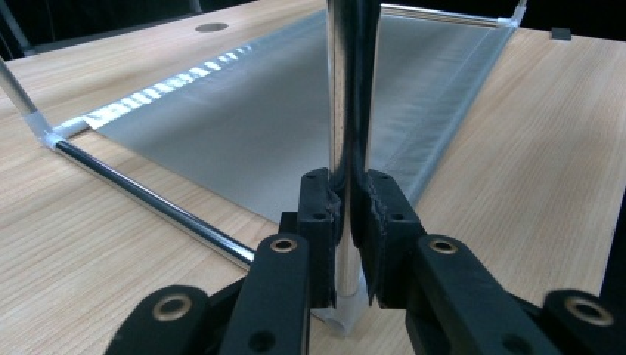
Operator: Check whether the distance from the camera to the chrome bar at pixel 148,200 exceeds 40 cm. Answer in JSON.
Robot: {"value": false}
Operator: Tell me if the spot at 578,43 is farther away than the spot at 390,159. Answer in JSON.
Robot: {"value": true}
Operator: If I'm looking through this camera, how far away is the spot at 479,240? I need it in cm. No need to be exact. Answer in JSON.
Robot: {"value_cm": 17}
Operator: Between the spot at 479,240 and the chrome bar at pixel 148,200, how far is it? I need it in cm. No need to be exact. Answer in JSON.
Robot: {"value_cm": 19}
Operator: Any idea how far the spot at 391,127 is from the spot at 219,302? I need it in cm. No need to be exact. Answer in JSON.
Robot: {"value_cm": 21}
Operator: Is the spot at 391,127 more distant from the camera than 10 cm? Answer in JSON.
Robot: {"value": true}
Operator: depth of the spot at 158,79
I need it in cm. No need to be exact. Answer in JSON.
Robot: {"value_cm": 35}
